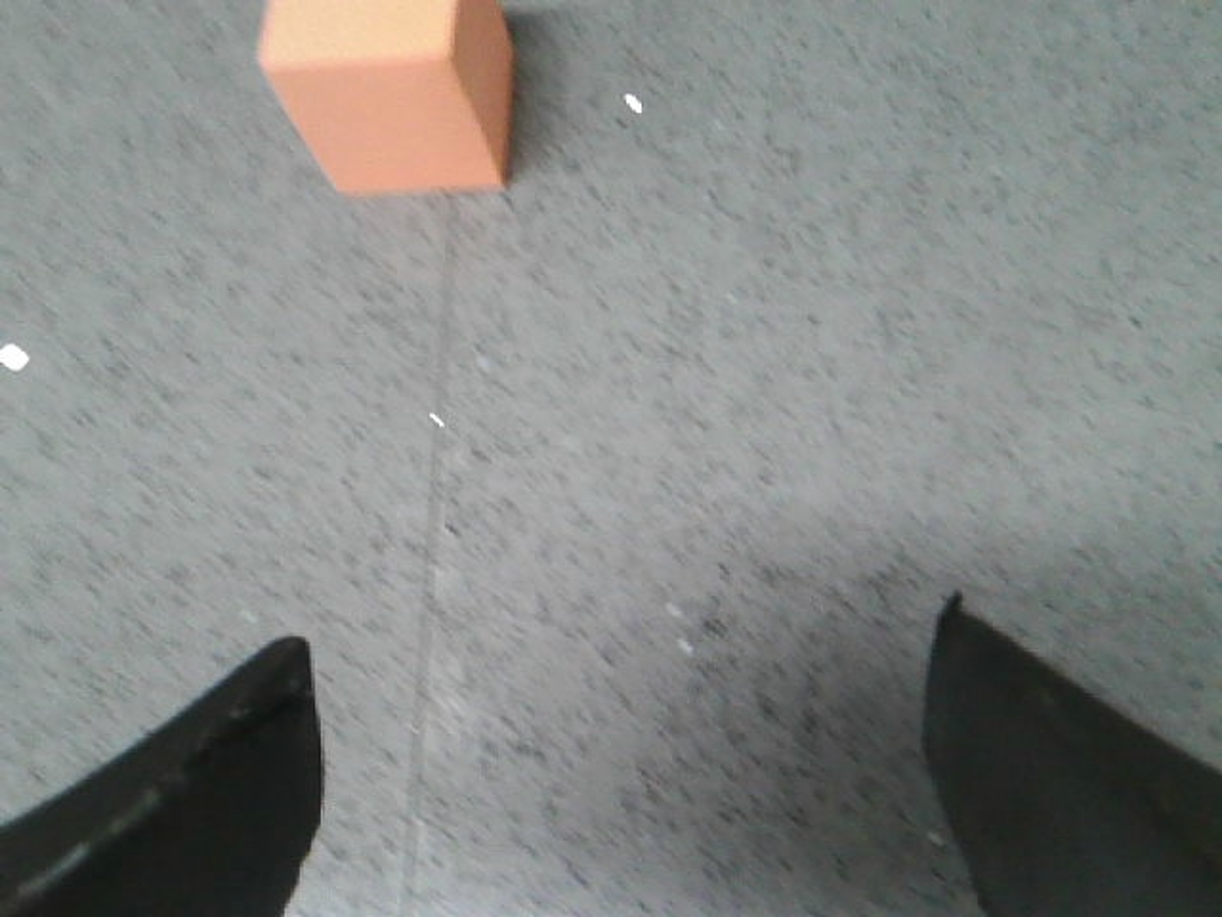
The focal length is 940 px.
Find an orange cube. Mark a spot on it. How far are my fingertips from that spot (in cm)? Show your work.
Where the fingertips would meet: pixel (628, 694), depth ≈ 11.7 cm
Orange cube: pixel (392, 86), depth ≈ 28.7 cm
Ahead = object depth - fingertip depth = 28.7 - 11.7 = 17.0 cm
Right of the fingertips ≈ -6.7 cm
Down from the fingertips ≈ -13.8 cm
Straight-line distance = √(ahead² + right² + down²) = √(17.0² + (-6.7)² + (-13.8)²) = 22.9 cm
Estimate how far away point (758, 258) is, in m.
0.311
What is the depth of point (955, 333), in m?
0.293
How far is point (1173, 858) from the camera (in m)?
0.067
